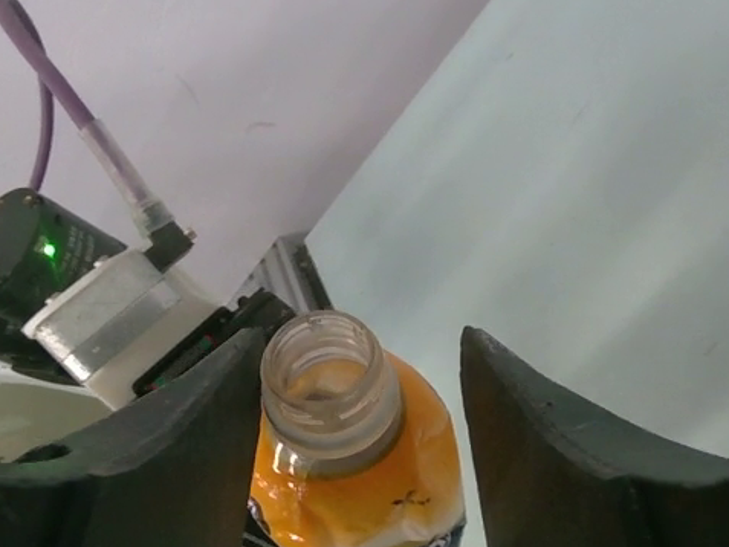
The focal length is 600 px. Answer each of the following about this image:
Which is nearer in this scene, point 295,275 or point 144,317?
point 144,317

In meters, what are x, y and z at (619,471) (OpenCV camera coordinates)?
(0.027, 0.021, 0.063)

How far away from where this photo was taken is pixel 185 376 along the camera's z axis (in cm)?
10.8

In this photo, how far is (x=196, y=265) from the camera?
842 mm

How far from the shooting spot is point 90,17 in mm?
629

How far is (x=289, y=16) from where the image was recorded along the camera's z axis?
688 mm

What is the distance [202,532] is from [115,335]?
130 mm

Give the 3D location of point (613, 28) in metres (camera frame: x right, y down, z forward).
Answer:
(0.221, -0.218, 0.524)

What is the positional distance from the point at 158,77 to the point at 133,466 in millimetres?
695

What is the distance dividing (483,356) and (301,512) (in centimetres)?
6.3

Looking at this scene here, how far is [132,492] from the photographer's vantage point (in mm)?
69

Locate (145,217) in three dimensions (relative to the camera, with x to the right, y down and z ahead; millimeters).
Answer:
(-77, -20, 210)

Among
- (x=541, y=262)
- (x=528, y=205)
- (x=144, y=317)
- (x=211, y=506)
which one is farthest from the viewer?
(x=528, y=205)

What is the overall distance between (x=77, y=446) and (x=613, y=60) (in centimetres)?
54.0

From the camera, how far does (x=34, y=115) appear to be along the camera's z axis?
667 millimetres

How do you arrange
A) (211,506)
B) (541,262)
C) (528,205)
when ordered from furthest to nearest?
(528,205) → (541,262) → (211,506)

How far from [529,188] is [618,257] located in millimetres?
119

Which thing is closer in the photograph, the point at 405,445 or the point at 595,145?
the point at 405,445

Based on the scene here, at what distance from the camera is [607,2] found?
542mm

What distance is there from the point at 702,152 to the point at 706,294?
108mm

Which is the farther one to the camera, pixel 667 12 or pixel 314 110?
pixel 314 110

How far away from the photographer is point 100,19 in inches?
24.91

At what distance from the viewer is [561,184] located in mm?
500
